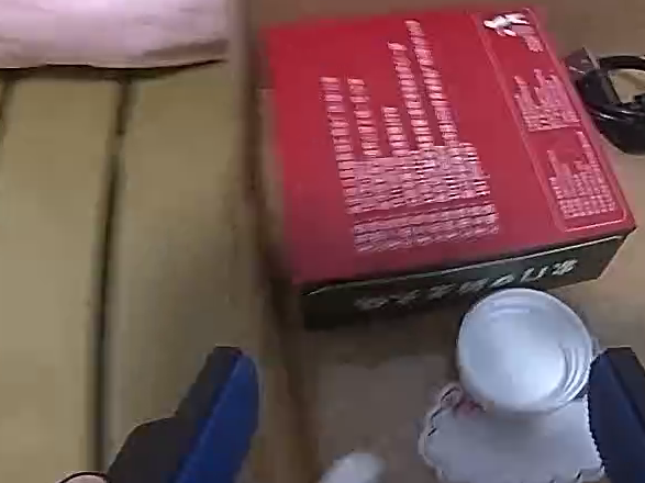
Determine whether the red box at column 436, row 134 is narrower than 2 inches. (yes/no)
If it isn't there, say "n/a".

no

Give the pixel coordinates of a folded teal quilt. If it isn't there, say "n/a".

n/a

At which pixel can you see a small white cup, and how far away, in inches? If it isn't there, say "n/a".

column 522, row 356, 8 inches

